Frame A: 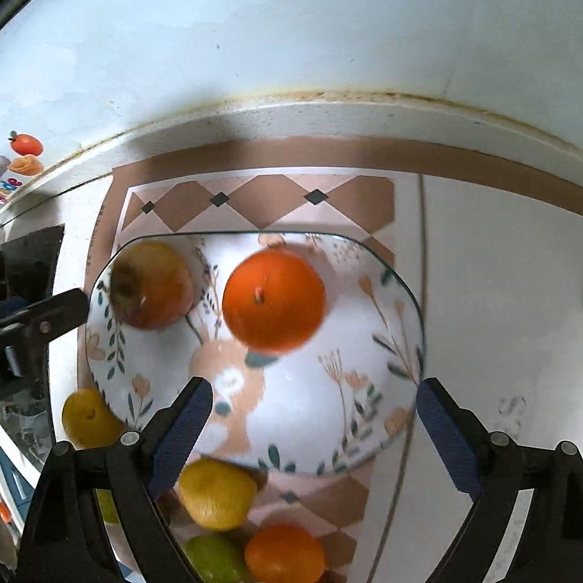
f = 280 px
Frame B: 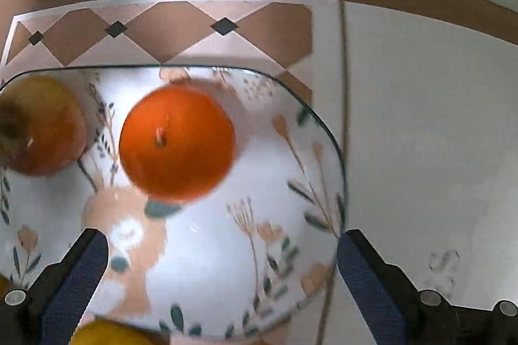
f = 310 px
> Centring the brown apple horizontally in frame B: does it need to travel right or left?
Right.
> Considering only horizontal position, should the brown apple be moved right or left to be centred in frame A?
Right.
